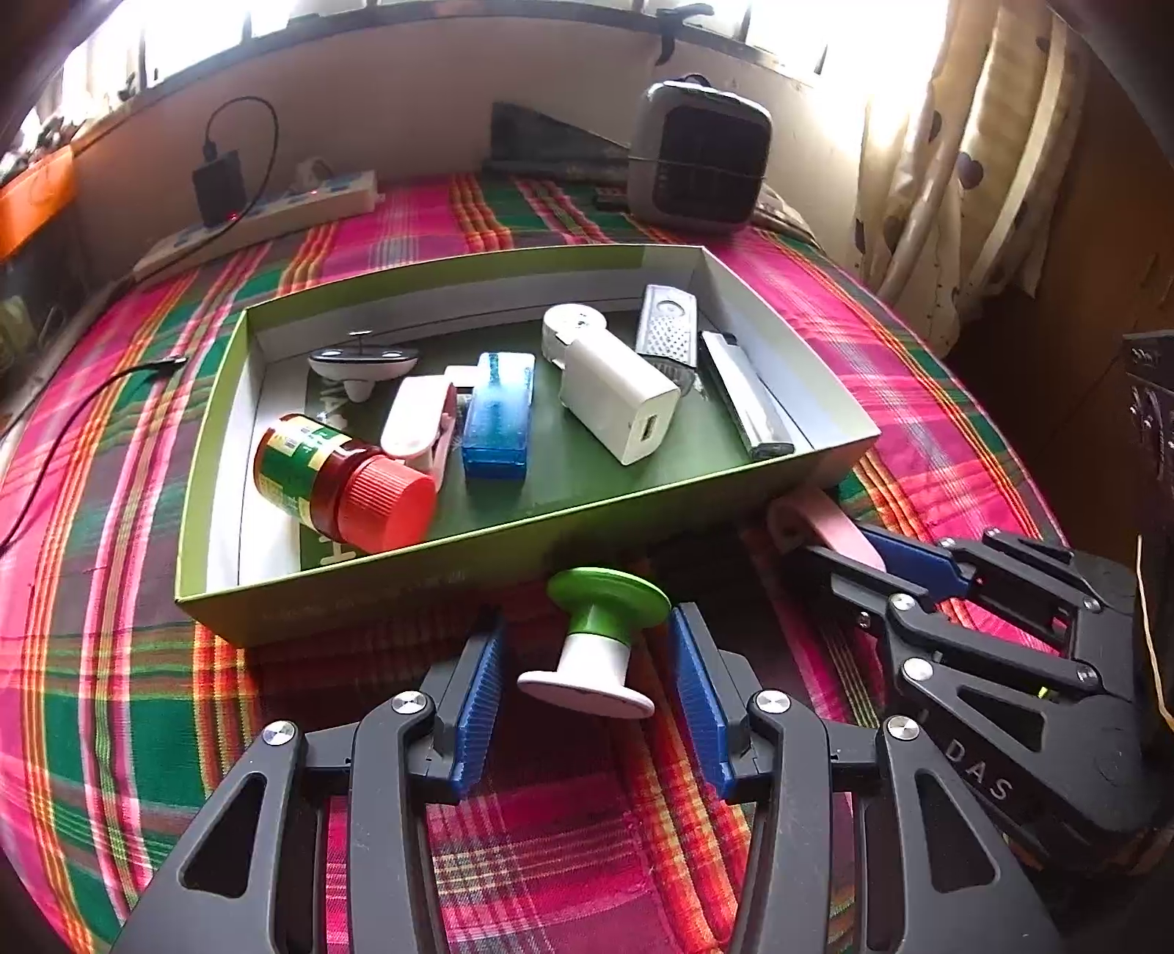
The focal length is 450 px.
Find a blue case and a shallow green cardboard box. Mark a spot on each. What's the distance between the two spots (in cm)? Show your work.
Blue case: pixel (500, 412), depth ≈ 15.0 cm
Shallow green cardboard box: pixel (412, 588), depth ≈ 11.0 cm
Offset in the image plane ≈ 5.5 cm
Depth offset = 15.0 - 11.0 = 4.0 cm
Straight-line distance = √(offset in the image plane² + depth offset²) = √(5.5² + 4.0²) = 6.8 cm
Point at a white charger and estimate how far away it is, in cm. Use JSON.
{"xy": [624, 397], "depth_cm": 14.4}
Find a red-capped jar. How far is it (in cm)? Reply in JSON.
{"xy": [345, 485], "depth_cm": 11.0}
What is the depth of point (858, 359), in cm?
25.0
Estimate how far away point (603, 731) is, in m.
0.11
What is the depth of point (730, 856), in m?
0.09
